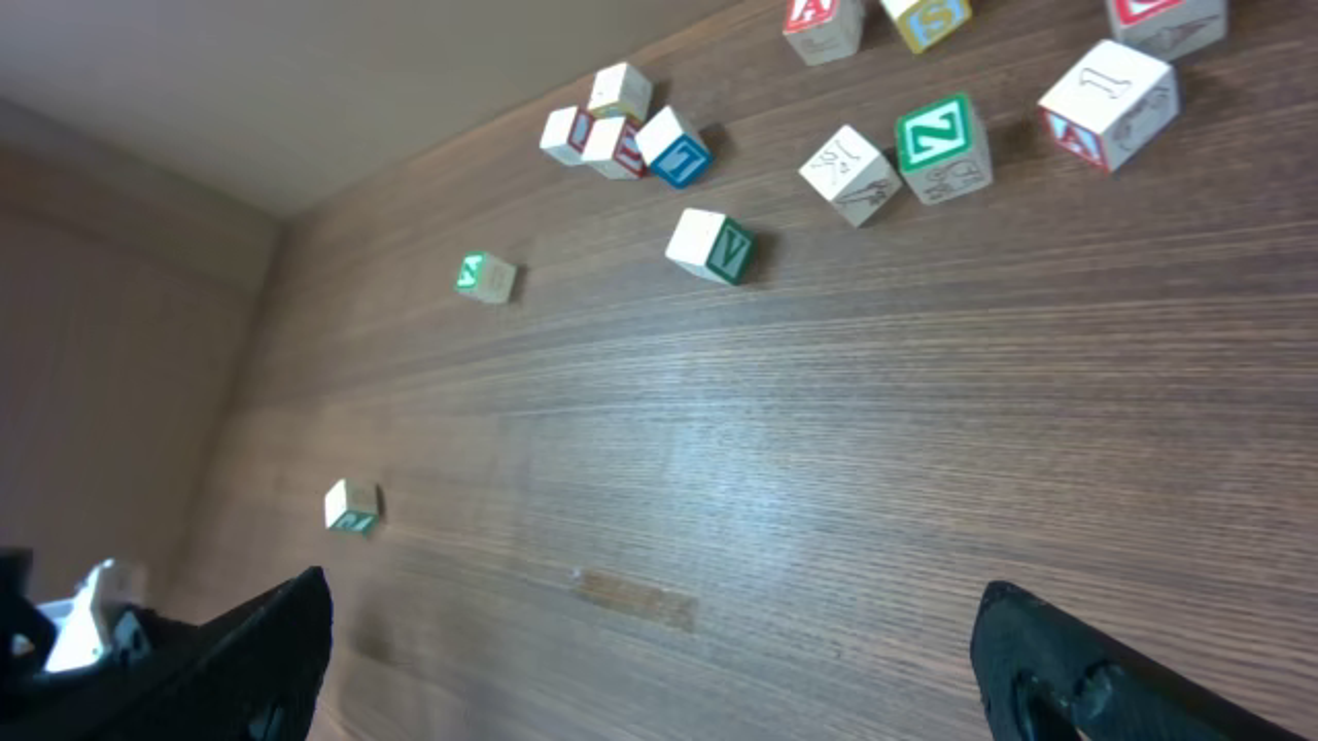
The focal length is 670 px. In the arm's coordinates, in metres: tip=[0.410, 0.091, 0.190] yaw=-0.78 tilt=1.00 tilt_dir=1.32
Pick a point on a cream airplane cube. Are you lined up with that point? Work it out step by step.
Cream airplane cube: pixel (1156, 33)
Going straight down, the gripper lands at: (991, 631)
Error right in the picture ≈ 0.097 m
Error up in the picture ≈ 0.204 m
Picture right, in the arm's axes = (cos(yaw), sin(yaw)) = (cos(-0.78), sin(-0.78)) = (0.711, -0.703)
Picture up, in the arm's axes = (-sin(yaw), cos(yaw)) = (0.703, 0.711)
Move = error right × picture right + error up × picture up = 0.097 × (0.711, -0.703) + 0.204 × (0.703, 0.711) = (0.212, 0.077) m
Target = tip + move = (0.410, 0.091) + (0.212, 0.077) = (0.622, 0.168) m
Length of the move = √(0.212² + 0.077²) = 0.226 m
Lined up (within 0.02 m)? 0.226 ≥ 0.02, so no
